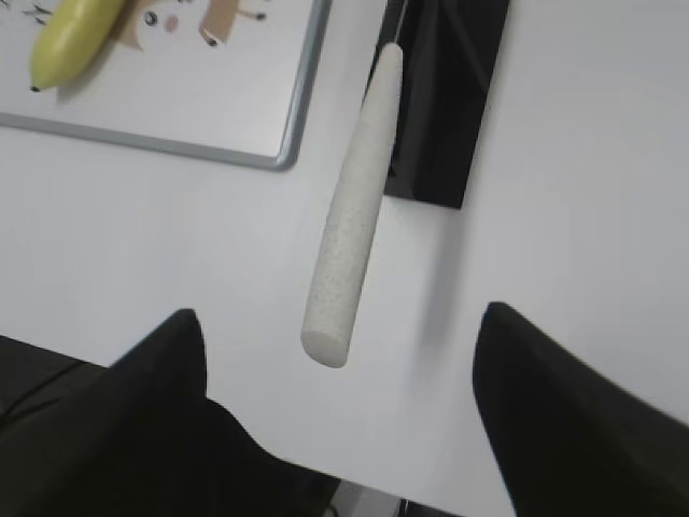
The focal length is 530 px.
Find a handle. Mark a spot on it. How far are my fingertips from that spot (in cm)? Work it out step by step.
Where the fingertips would meet: pixel (341, 349), depth: about 12.1 cm
Handle: pixel (352, 218), depth: about 20.0 cm
Forward = object depth - fingertip depth = 20.0 - 12.1 = 7.9 cm
Right of the fingertips: about 0.3 cm
Down from the fingertips: about -3.3 cm
Straight-line distance = sqrt(forward^2 + right^2 + down^2) = sqrt(7.9^2 + 0.3^2 + (-3.3)^2) = 8.6 cm
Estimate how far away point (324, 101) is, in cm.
36.0
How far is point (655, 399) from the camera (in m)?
0.307
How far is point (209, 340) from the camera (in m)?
0.362
